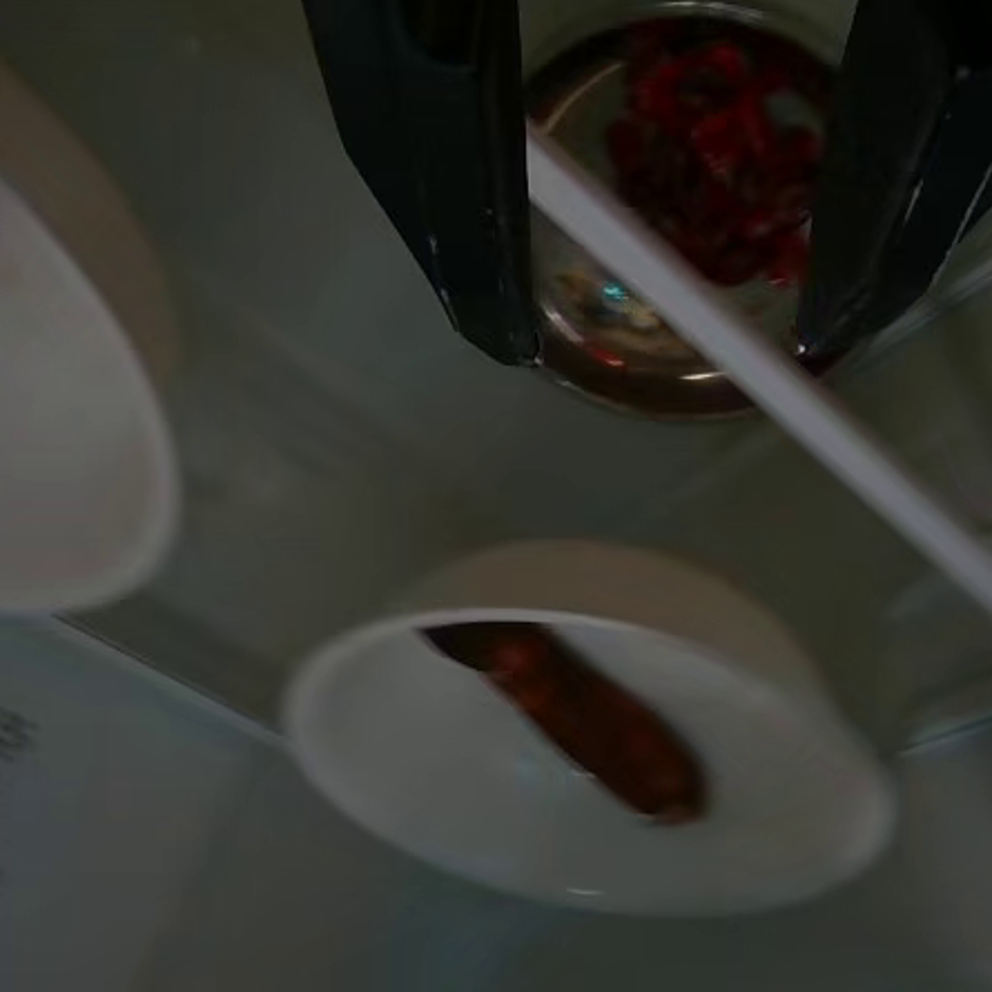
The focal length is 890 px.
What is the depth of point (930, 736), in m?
0.276
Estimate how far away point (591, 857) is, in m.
0.279
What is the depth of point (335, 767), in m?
0.249
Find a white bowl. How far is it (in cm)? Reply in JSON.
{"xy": [402, 734], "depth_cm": 25.9}
